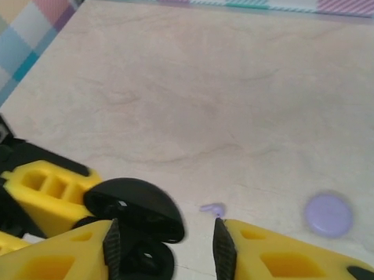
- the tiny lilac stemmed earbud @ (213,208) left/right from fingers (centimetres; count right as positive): 6.8
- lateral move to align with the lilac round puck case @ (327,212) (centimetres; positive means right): 18.9
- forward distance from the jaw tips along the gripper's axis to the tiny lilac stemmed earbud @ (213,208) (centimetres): 25.0
